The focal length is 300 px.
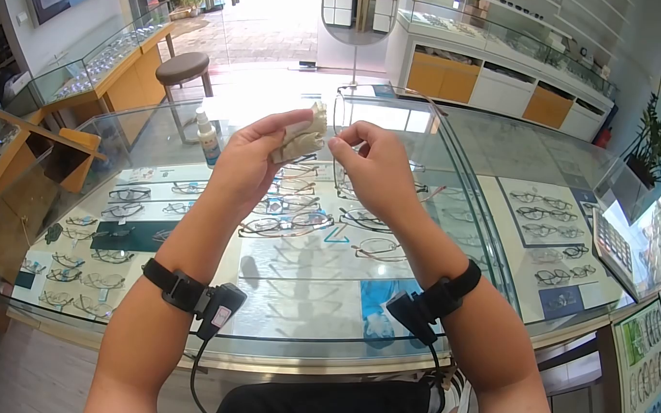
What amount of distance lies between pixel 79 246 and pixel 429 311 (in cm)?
82.3

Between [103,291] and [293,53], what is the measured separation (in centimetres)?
383.3

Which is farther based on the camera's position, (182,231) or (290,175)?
(290,175)

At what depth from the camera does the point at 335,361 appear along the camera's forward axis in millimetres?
498

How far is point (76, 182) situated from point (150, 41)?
1.849 metres

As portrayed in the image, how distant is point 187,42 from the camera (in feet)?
12.462

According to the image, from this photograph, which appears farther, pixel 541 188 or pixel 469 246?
pixel 541 188

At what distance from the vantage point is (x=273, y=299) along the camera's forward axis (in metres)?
0.552

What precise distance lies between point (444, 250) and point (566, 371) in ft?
5.481

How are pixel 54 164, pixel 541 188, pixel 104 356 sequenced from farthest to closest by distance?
pixel 541 188, pixel 54 164, pixel 104 356

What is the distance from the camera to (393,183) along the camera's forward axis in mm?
290

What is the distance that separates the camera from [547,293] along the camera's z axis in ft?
1.965

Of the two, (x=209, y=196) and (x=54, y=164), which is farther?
(x=54, y=164)

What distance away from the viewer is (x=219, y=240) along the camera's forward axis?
0.298m

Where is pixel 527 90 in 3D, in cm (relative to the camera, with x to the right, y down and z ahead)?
(170.7, -102.3, 199.8)

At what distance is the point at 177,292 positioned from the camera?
263 mm

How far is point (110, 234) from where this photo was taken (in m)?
0.602

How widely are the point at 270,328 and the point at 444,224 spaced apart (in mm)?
464

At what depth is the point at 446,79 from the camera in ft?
6.782

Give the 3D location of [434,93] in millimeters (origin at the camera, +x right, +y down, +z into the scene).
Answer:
(853, -923, 2185)

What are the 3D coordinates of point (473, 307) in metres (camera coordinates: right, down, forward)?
(0.149, 0.100, 0.268)

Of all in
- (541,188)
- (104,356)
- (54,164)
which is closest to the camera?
(104,356)

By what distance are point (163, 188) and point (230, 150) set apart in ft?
1.685
